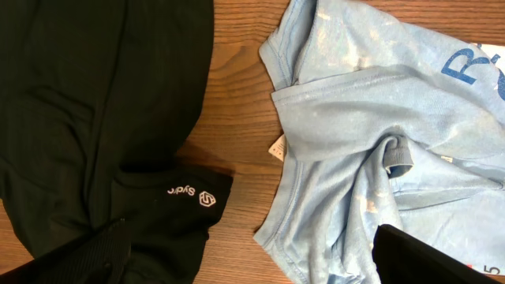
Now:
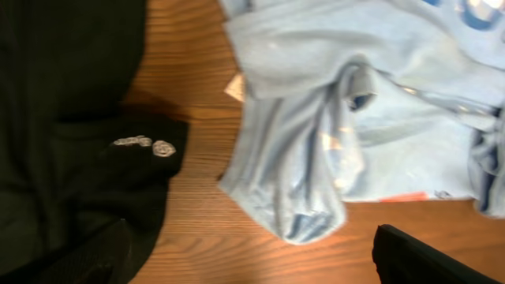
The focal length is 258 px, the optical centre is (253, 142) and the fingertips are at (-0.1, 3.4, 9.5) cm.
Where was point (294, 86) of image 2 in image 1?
[332, 151]
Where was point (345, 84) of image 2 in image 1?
[382, 152]
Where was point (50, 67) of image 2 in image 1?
[122, 123]
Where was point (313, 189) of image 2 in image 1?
[348, 251]
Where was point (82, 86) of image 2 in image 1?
[145, 139]
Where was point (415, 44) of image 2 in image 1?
[452, 118]
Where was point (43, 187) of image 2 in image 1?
[98, 226]
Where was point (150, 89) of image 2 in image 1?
[201, 144]
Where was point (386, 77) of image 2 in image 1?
[423, 147]
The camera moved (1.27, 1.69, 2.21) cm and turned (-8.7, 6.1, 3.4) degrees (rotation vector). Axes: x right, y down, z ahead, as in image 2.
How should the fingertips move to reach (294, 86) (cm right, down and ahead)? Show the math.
Match in image 1: (332, 151)
Lens distortion: small
Without the rotation = (332, 151) rotated by (8.7, -6.1, -3.4) degrees = (302, 108)
Parallax in y = 108 − 86 = 22 px
Pixels from centre = 108 − 142 = -34 px
Depth = (focal length × move down − pixels from centre × move ahead) / parallax = (258 × 1.69 − (-34) × 2.21) / 22 = (436.02 − (-75.14)) / 22 = 511.16 / 22 = 23.2 cm
Right of the camera = (x − centre x) × depth / focal length = (294 − 253) × 23.2 / 258 = 3.7 cm
Down from the camera = (y − centre y) × depth / focal length = (86 − 142) × 23.2 / 258 = -5.0 cm
Offset = (right, down, depth) − fingertips = (3.7, -5.0, 23.2) − (-0.1, 3.4, 9.5) = (3.8, -8.4, 13.7) cm
Would closing now pinch that exact spot? no
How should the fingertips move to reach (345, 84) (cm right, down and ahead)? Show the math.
Match in image 1: (382, 152)
Lens distortion: small
Without the rotation = (382, 152) rotated by (8.7, -6.1, -3.4) degrees = (349, 107)
Parallax in y = 107 − 84 = 23 px
Pixels from centre = 107 − 142 = -35 px
Depth = (focal length × move down − pixels from centre × move ahead) / parallax = (258 × 1.69 − (-35) × 2.21) / 23 = (436.02 − (-77.35)) / 23 = 513.37 / 23 = 22.3 cm
Right of the camera = (x − centre x) × depth / focal length = (345 − 253) × 22.3 / 258 = 8.0 cm
Down from the camera = (y − centre y) × depth / focal length = (84 − 142) × 22.3 / 258 = -5.0 cm
Offset = (right, down, depth) − fingertips = (8.0, -5.0, 22.3) − (-0.1, 3.4, 9.5) = (8.1, -8.4, 12.8) cm
Would closing now pinch that exact spot? no
